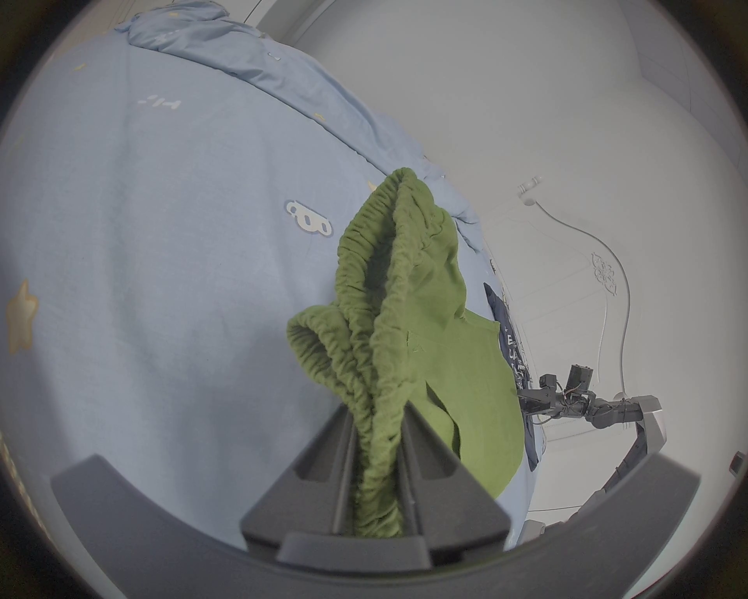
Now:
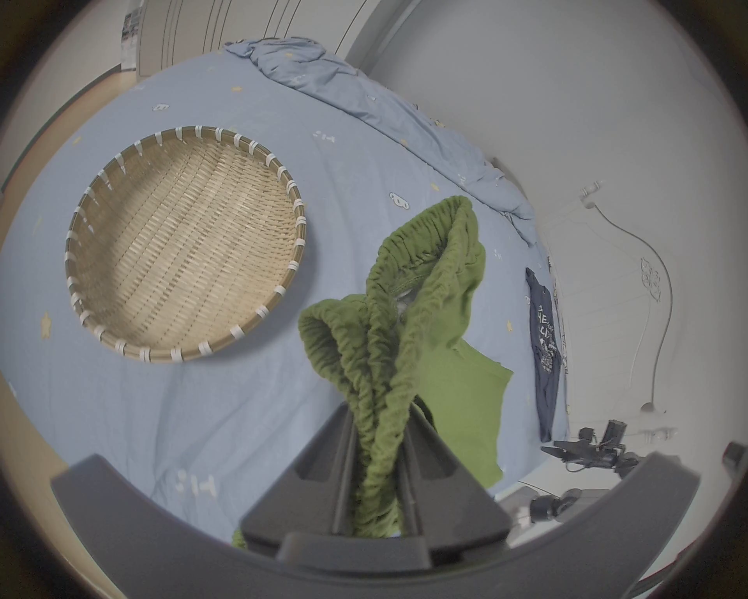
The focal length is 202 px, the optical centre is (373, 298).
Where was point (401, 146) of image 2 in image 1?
[315, 123]
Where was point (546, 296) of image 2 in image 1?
[503, 309]
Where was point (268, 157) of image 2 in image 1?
out of view
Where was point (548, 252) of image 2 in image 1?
[489, 255]
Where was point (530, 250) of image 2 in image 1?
[477, 258]
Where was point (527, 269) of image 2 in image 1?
[485, 285]
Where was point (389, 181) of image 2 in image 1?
[287, 177]
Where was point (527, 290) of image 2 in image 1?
[491, 312]
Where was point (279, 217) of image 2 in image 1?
out of view
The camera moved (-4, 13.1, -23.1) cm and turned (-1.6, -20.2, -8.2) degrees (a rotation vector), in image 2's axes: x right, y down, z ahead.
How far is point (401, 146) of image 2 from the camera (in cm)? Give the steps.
Match in image 1: (315, 123)
Lens distortion: too large to triangulate
Depth by eye ≈ 52.4 cm
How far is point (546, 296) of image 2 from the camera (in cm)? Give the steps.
Match in image 1: (503, 309)
Lens distortion: too large to triangulate
Depth by eye ≈ 75.5 cm
